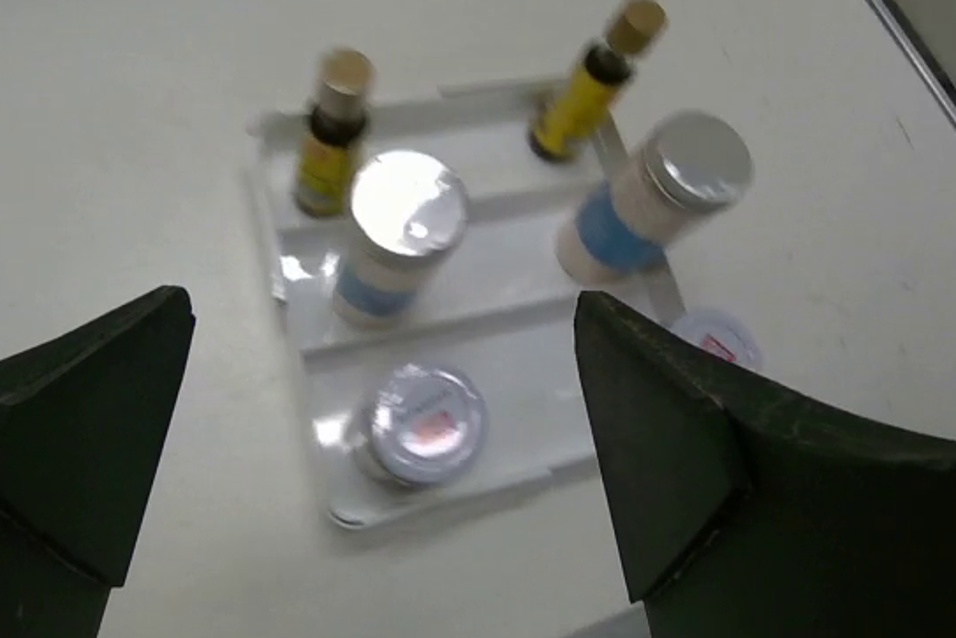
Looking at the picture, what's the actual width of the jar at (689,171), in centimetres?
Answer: 5.3 cm
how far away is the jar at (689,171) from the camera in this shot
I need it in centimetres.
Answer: 37.3 cm
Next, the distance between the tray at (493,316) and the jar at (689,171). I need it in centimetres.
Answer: 16.9 cm
